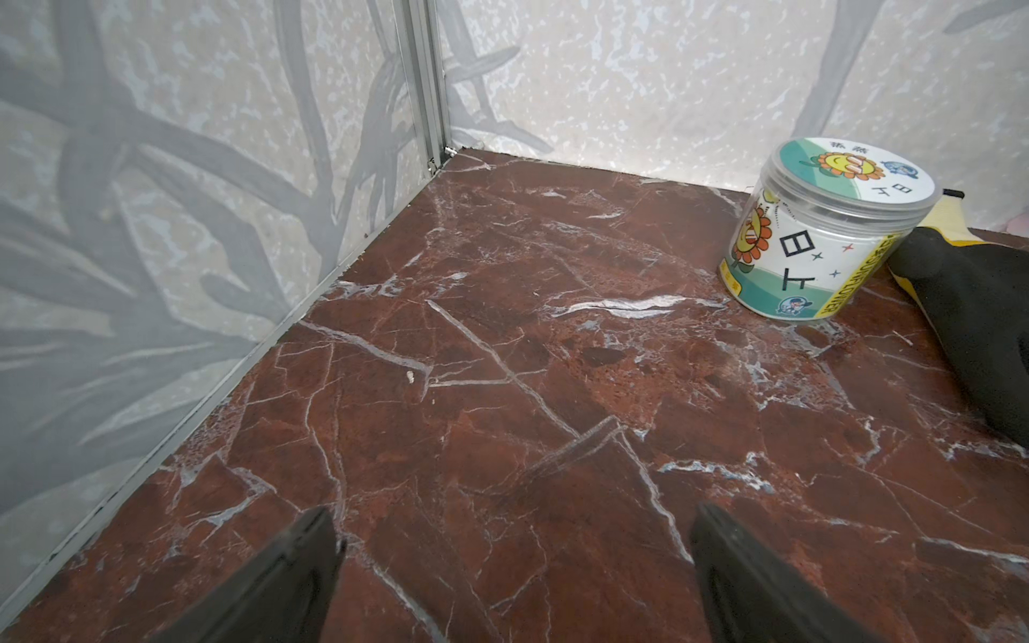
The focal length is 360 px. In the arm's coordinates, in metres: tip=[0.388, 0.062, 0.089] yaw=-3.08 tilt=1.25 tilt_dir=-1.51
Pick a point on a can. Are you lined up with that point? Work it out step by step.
Can: at (841, 197)
Spot straight below the gripper: (514, 589)
Error right in the image ≈ 0.175 m
Error up in the image ≈ 0.146 m
Image right, in the arm's axes = (cos(yaw), sin(yaw)) = (cos(-3.08), sin(-3.08)) = (-0.998, -0.062)
Image up, in the arm's axes = (-sin(yaw), cos(yaw)) = (0.062, -0.998)
Move = error right * image right + error up * image up = 0.175 * (-0.998, -0.062) + 0.146 * (0.062, -0.998) = (-0.166, -0.157) m
Goal = tip + move = (0.388, 0.062) + (-0.166, -0.157) = (0.222, -0.095) m
Length of the move = sqrt((-0.166)^2 + (-0.157)^2) = 0.228 m
Lined up (within 0.02 m)? 0.228 >= 0.02, so no
